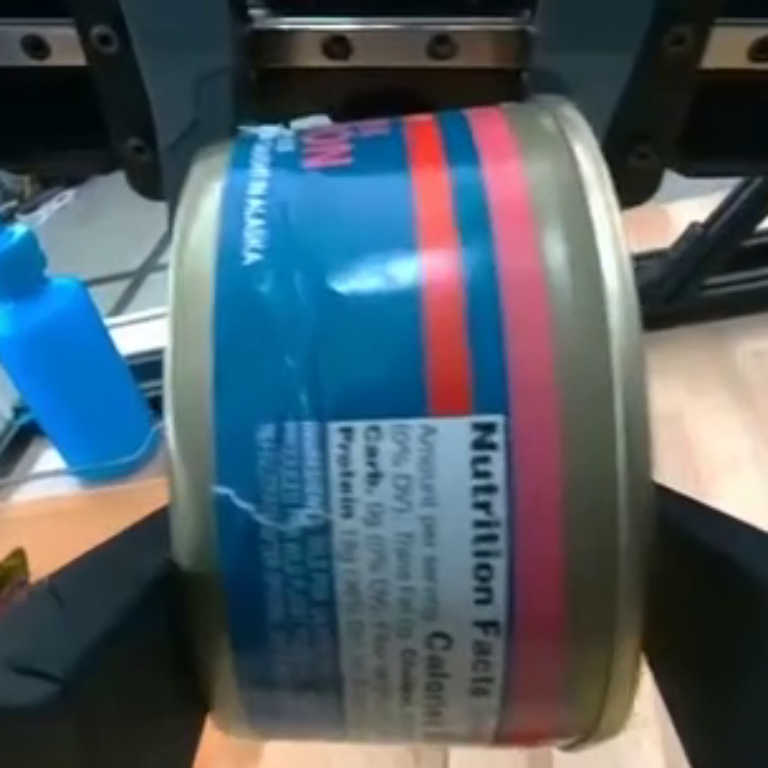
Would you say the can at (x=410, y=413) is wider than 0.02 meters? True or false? True
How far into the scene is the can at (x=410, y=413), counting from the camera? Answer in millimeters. Roughly 76 millimeters
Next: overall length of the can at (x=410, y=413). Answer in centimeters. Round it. Roughly 7 centimeters
